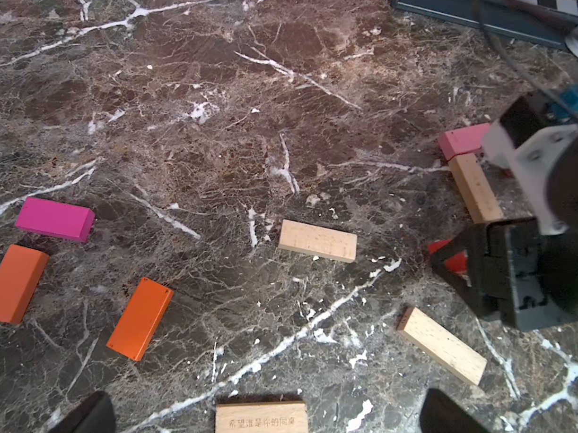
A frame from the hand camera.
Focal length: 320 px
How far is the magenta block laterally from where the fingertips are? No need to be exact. Left: 193mm.
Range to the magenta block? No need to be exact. Roughly 295mm.
